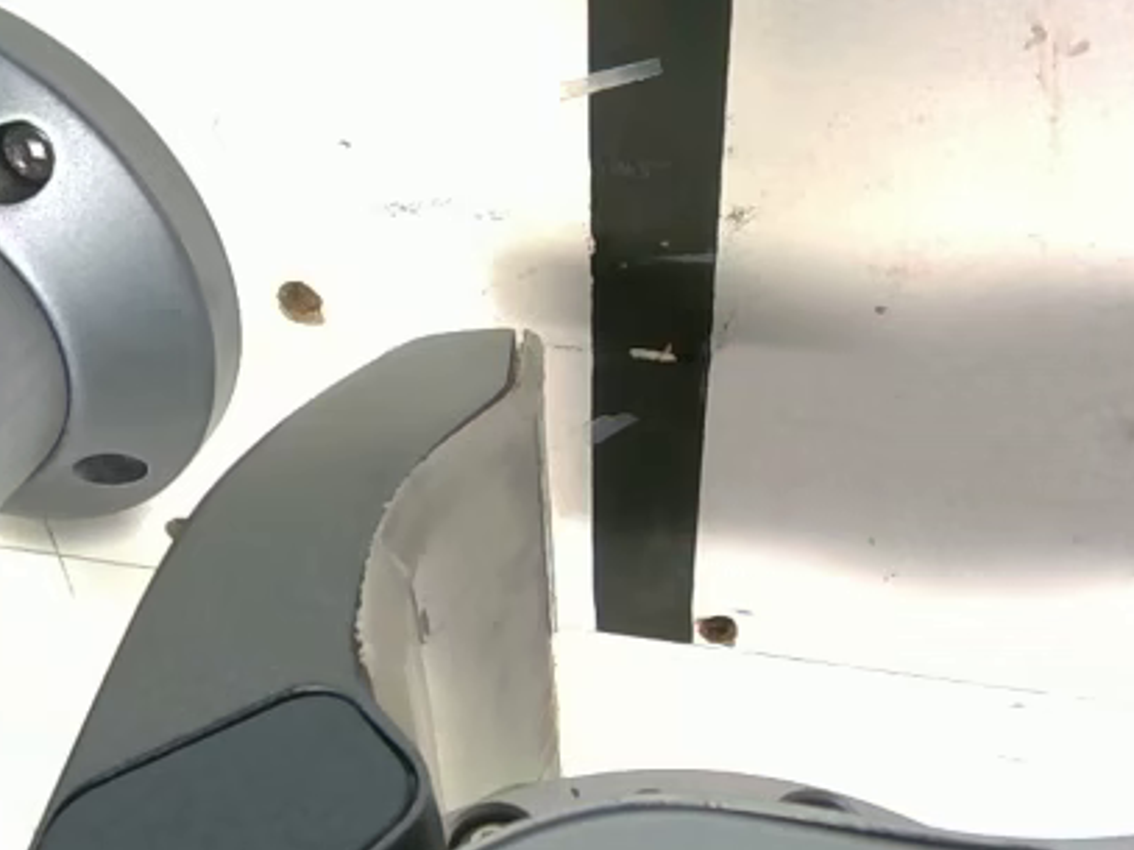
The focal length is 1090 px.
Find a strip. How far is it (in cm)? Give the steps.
Pixel: (656, 224)
Edges: (591, 216), (716, 224)
Size in the image = √((716 − 591)² + (224 − 216)²) = 125 px
True size ≈ 2.0 cm
Distance = focal length × true size / size in the image = 1090 × 2.0 / 125 = 17.4 cm
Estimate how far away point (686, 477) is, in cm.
19.9
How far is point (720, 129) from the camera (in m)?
0.160
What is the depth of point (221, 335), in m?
0.194
